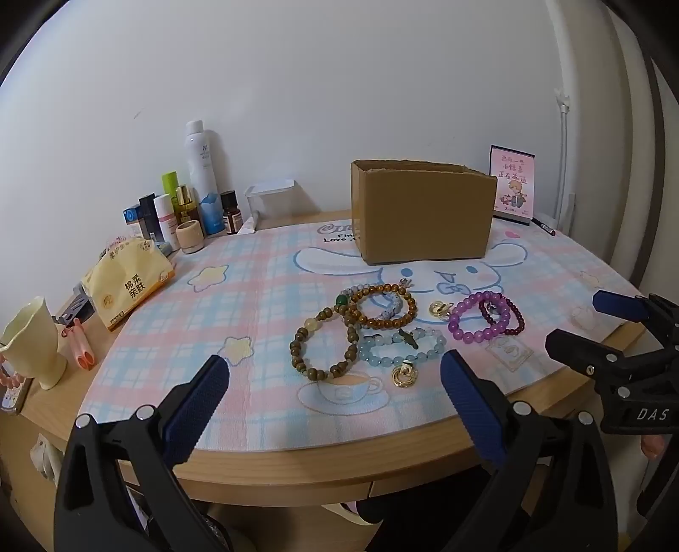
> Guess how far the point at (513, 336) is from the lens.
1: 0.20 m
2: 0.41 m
1
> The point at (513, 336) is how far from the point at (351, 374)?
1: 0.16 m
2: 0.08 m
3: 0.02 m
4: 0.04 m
1
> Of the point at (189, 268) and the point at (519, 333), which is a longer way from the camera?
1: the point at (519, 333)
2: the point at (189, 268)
2
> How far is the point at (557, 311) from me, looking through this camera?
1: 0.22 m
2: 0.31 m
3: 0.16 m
1
